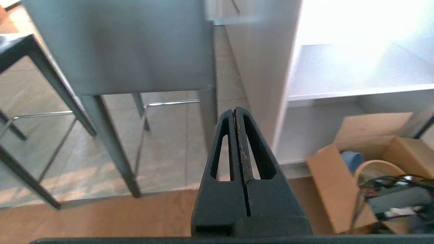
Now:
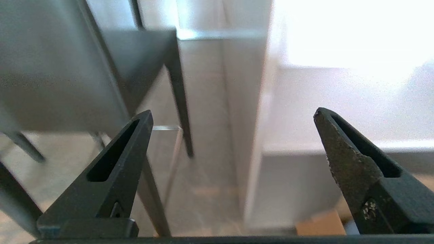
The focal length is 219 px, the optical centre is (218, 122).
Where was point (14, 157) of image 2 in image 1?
[72, 134]
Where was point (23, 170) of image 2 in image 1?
[81, 143]
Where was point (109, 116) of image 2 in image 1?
[205, 78]
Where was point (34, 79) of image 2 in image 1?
[169, 57]
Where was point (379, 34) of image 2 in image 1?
[360, 19]
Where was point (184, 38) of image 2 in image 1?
hidden
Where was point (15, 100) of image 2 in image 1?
[152, 71]
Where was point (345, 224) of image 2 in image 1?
[340, 154]
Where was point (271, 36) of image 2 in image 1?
[301, 27]
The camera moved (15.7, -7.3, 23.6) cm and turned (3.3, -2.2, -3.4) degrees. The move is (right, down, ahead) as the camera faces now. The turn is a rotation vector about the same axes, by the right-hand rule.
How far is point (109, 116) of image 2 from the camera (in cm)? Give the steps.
Match in image 1: (205, 78)
Lens distortion: small
Without the rotation = (205, 78) rotated by (-3.3, 2.2, 3.4) degrees = (216, 91)
Disparity in x = 216 - 109 = 107 px
Pixels from centre = 216 - 218 = -2 px
Depth = (focal length * move right - pixels from centre * move ahead) / disparity = (219 * 15.7 - (-2) * 23.6) / 107 = (3438.3 - (-47.2)) / 107 = 3485.5 / 107 = 32.6 cm
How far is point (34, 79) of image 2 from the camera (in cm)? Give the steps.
Match in image 1: (169, 57)
Lens distortion: small
Without the rotation = (169, 57) rotated by (-3.3, 2.2, 3.4) degrees = (182, 68)
Disparity in x = 182 - 34 = 148 px
Pixels from centre = 182 - 218 = -36 px
Depth = (focal length * move right - pixels from centre * move ahead) / disparity = (219 * 15.7 - (-36) * 23.6) / 148 = (3438.3 - (-849.6)) / 148 = 4287.9 / 148 = 29.0 cm
